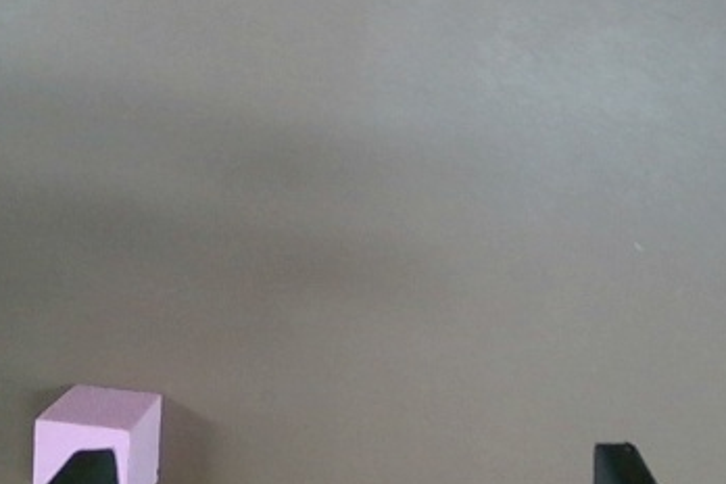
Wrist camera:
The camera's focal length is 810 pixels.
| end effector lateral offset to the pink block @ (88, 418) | Left by 19 centimetres. |
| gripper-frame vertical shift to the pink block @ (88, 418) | Down by 14 centimetres. |
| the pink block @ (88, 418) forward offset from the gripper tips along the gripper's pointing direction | 32 centimetres. |
